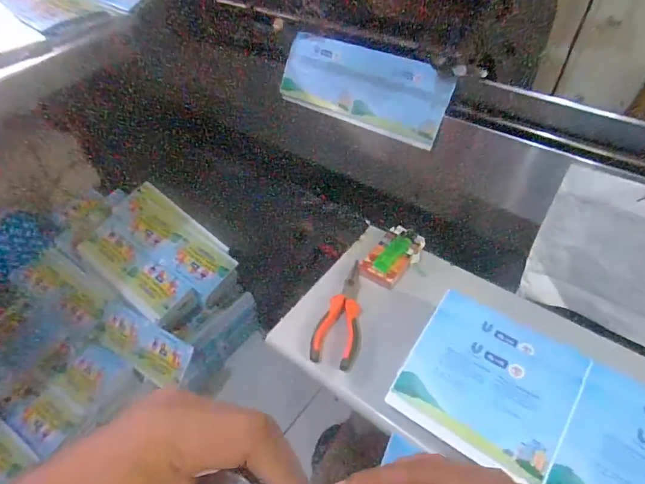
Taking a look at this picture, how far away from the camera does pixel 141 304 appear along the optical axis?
980 mm

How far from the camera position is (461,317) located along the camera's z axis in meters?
0.438

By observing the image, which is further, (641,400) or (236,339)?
(236,339)

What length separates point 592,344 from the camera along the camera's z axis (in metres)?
0.479

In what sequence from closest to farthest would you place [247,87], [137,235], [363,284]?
[363,284] → [247,87] → [137,235]

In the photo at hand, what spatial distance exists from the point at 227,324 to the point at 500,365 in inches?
32.66

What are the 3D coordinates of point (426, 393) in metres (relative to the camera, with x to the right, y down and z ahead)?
(0.106, 0.154, 0.408)

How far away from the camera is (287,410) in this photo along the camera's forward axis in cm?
111.0

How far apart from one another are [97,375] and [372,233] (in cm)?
77.9

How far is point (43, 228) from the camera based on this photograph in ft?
3.961

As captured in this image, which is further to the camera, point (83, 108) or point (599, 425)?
point (83, 108)

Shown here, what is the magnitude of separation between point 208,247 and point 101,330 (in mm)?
359

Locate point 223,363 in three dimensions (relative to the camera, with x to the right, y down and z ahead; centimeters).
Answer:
(-26.6, 32.9, 110.3)

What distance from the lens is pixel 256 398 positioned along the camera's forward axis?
3.643 feet

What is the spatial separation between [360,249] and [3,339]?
0.999m

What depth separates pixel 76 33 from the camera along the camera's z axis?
63.7 centimetres

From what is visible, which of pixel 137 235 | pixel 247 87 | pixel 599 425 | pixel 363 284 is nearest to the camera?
pixel 599 425

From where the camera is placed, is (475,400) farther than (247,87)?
No

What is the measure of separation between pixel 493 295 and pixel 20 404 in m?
1.073

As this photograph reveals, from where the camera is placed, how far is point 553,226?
554 mm

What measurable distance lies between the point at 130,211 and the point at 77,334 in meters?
0.344

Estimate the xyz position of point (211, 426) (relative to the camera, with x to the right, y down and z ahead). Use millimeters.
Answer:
(-48, 81, 179)

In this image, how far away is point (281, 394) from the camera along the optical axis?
111.3 centimetres
